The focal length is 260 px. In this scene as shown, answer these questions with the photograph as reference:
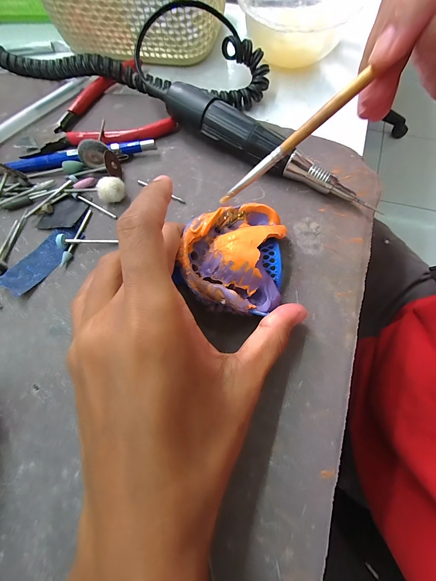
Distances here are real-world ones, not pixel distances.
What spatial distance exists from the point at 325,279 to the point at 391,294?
368 mm

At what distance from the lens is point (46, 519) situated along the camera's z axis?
0.131m

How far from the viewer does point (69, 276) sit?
17.8cm

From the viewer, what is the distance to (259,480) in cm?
13.4

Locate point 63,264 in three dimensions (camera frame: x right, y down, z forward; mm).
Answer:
(-105, -18, 180)

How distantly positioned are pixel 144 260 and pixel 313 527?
0.147 metres

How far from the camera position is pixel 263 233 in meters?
0.154

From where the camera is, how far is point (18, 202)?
0.195 m

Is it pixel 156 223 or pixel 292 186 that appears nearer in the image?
pixel 156 223

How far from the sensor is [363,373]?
352mm

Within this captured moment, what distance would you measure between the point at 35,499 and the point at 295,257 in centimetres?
20.0

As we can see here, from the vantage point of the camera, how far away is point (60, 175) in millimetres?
205

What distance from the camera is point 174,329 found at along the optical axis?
0.096 metres

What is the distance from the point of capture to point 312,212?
0.625 feet

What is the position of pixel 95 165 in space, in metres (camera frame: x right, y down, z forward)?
(-0.095, -0.096, 0.202)

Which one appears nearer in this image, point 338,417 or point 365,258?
point 338,417

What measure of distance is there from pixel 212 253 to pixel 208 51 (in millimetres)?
216

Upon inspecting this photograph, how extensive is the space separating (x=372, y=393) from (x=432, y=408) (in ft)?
0.209

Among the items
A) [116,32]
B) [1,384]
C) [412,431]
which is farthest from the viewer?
[412,431]

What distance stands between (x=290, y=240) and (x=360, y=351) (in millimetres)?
277

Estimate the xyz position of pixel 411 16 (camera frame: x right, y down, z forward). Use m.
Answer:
(0.074, -0.105, 0.100)

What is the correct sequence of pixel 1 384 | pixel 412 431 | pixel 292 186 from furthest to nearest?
pixel 412 431 → pixel 292 186 → pixel 1 384

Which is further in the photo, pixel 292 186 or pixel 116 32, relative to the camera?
pixel 116 32
